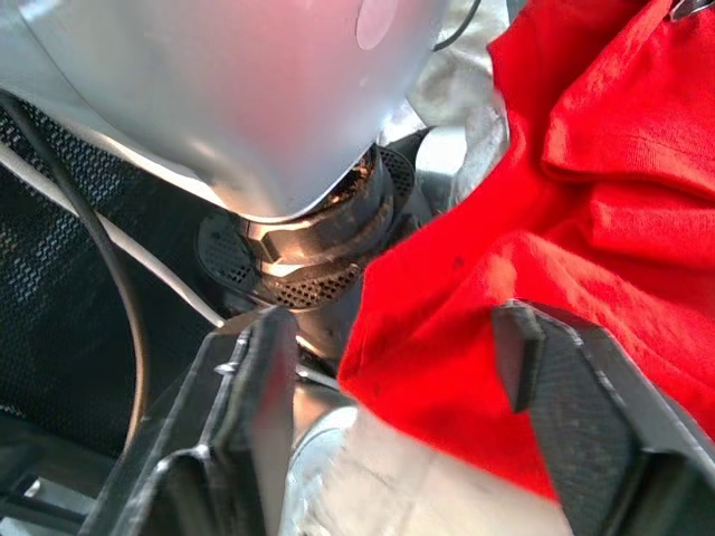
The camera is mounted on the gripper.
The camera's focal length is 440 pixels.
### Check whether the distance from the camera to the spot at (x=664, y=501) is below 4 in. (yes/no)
yes

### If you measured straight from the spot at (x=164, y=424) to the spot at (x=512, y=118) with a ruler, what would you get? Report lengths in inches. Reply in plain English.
Measured point to point, the spot at (x=164, y=424) and the spot at (x=512, y=118) are 5.9 in apart.

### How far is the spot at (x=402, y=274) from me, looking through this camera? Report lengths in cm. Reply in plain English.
The camera sees the spot at (x=402, y=274) at a depth of 12.2 cm.

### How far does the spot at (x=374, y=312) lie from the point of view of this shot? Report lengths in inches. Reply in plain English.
The spot at (x=374, y=312) sits 4.8 in from the camera.

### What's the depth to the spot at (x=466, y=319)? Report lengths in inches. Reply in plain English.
Relative to the camera, the spot at (x=466, y=319) sits at a depth of 4.2 in.

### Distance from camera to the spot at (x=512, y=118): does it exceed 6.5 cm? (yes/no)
yes

